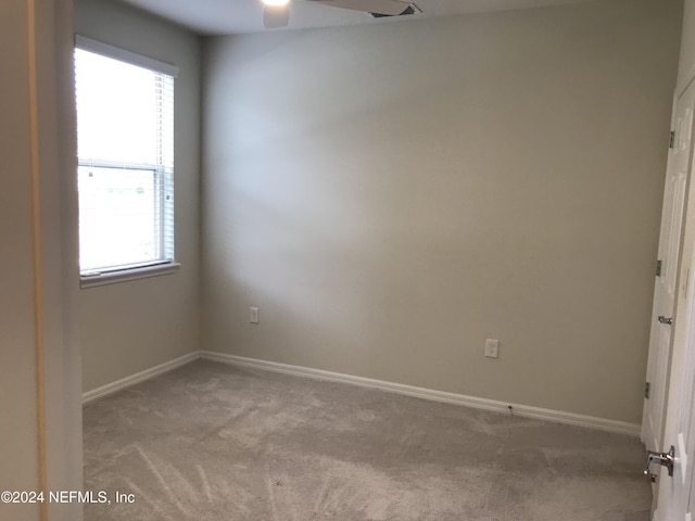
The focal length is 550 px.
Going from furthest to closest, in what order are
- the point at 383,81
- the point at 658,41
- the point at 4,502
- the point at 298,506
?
the point at 383,81
the point at 658,41
the point at 298,506
the point at 4,502

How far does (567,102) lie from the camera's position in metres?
3.25

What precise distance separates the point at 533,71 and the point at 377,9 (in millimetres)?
1488

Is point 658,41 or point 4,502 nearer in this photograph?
point 4,502

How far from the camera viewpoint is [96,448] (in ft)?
9.43

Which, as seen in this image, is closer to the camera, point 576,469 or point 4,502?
point 4,502

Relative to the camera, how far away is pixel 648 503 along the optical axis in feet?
8.24

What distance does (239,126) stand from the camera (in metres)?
4.17

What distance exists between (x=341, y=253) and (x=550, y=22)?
1.97 m

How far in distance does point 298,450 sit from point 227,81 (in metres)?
2.77

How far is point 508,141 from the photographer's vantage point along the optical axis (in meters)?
3.40

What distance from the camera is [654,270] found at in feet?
10.4

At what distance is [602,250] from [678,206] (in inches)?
25.5

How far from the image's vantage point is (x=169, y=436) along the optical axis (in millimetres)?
3055

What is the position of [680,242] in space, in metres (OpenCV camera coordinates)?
(1.49, -0.08, 2.44)

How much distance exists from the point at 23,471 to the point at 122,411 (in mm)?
2889

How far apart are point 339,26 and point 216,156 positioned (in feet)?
4.47

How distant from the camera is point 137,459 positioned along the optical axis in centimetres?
279

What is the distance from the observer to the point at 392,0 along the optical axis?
2100mm

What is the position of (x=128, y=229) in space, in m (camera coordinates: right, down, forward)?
(-1.52, -0.21, 3.79)

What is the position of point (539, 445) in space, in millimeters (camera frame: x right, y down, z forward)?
(1084, 1047, 3084)

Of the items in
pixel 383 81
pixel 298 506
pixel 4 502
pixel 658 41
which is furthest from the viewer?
pixel 383 81

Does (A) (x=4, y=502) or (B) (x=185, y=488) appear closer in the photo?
(A) (x=4, y=502)
